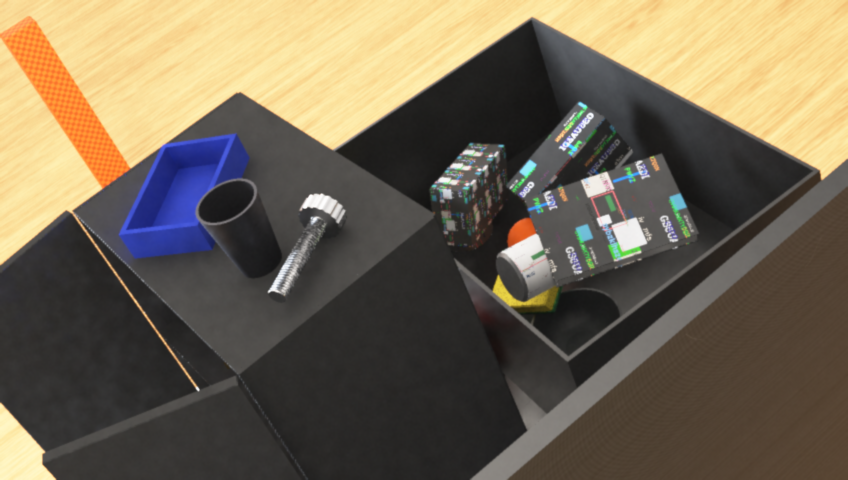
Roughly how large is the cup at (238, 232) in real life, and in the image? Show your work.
True span ≈ 10.5 cm
Opposite edges: (219, 184), (256, 277)
Span in the image = sqrt((256 - 219)^2 + (277 - 184)^2) = 100 px
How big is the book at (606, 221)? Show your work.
True span ≈ 19.3 cm
Opposite edges: (541, 243), (681, 196)
Span in the image = sqrt((681 - 541)^2 + (243 - 196)^2) = 148 px
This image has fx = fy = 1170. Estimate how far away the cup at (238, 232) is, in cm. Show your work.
Depth = focal length * true span / span in the image = 1170 * 10.5 / 100 = 122.8 cm
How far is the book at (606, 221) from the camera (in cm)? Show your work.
Depth = focal length * true span / span in the image = 1170 * 19.3 / 148 = 152.6 cm
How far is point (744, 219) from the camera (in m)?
1.65
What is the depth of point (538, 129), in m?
1.97
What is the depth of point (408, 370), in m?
1.28
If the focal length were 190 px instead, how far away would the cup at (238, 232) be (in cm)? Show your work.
Depth = focal length * true span / span in the image = 190 * 10.5 / 100 = 19.9 cm
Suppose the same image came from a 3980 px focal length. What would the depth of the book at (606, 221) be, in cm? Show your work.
Depth = focal length * true span / span in the image = 3980 * 19.3 / 148 = 519.0 cm
